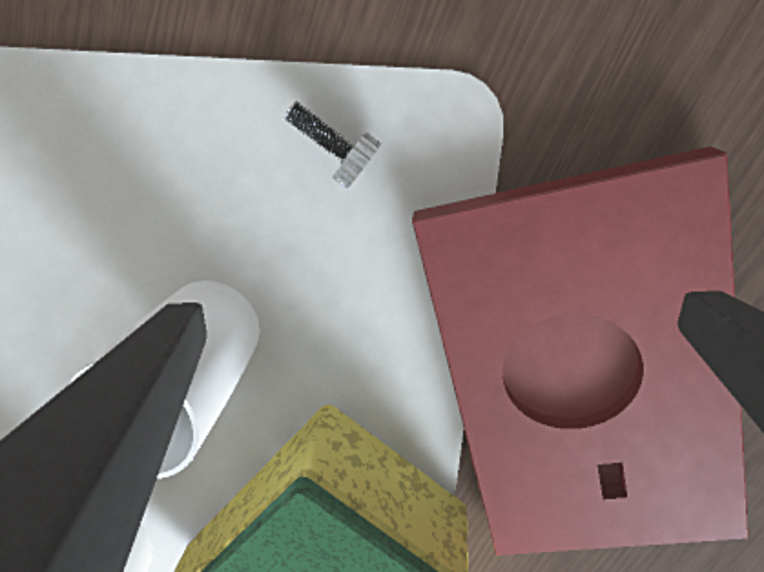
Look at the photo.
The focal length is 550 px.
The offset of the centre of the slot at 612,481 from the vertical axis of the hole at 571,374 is 3.8 cm.
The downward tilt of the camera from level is 65 degrees.
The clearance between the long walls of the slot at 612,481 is 0.7 cm.
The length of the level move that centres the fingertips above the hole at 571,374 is 4.7 cm.
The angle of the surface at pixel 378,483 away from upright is 0 degrees.
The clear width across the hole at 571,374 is 3.7 cm.
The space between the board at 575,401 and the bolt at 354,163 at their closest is 1.8 cm.
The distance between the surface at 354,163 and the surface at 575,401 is 9.4 cm.
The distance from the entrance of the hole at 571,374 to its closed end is 0.5 cm.
